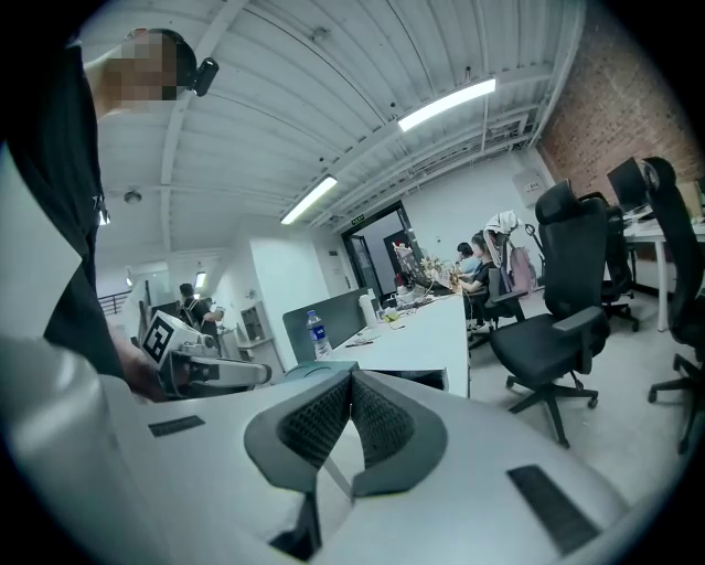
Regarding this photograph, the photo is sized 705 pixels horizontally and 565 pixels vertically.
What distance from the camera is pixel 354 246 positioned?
4.252 m

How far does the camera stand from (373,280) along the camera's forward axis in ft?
14.417

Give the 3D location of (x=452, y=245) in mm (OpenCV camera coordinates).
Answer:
(2043, -760, 3067)

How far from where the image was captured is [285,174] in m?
2.077

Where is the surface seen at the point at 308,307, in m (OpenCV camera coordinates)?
(-0.200, 0.112, 0.736)

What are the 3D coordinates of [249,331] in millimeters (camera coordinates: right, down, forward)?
(-1888, 897, 2725)

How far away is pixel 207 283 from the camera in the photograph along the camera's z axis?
4047mm

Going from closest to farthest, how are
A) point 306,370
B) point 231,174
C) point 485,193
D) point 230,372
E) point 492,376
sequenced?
1. point 230,372
2. point 306,370
3. point 492,376
4. point 231,174
5. point 485,193

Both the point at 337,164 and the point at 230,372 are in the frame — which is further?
the point at 337,164

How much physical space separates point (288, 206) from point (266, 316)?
6.482 ft

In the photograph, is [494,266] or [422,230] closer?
[494,266]

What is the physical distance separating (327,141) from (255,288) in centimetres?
238.6

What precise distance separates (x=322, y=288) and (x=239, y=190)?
227.1 cm

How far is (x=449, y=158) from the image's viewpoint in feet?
8.255

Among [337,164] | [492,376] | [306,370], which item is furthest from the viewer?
[337,164]

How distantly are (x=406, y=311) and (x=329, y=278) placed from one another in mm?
2705

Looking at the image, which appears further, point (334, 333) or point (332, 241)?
point (332, 241)

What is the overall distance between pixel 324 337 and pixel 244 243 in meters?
2.739

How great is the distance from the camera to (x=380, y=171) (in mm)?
2651

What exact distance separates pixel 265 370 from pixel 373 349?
1.766 ft

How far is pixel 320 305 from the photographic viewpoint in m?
0.807

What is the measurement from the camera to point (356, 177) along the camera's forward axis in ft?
8.677

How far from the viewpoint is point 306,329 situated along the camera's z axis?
685 millimetres
